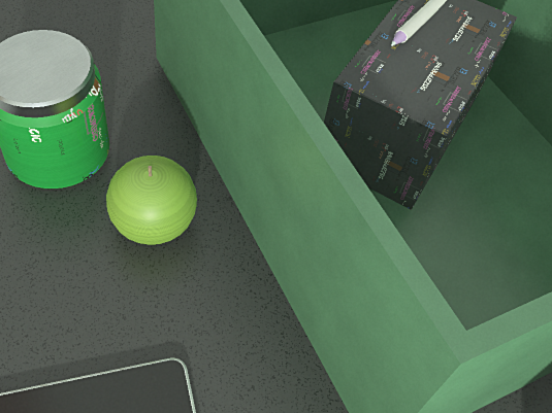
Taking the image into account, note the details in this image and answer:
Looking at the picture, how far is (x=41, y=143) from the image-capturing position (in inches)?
19.07

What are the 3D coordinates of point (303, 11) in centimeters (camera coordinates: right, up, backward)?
(2.8, 19.3, -66.1)

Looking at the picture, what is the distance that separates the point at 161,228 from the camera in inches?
18.96

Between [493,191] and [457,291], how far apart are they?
10.8cm

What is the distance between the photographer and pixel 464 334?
31.8cm

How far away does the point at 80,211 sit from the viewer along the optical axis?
530mm

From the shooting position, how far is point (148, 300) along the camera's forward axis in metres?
0.494

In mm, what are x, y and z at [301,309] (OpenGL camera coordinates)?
(18, -73, -485)

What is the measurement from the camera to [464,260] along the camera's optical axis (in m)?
0.540

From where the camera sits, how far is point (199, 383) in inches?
18.28

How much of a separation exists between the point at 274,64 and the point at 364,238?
0.403 ft

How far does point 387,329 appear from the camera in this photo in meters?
0.367

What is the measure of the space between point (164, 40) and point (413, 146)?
0.786 ft

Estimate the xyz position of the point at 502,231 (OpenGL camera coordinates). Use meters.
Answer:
(0.183, -0.020, -0.560)

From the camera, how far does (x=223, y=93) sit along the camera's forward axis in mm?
487
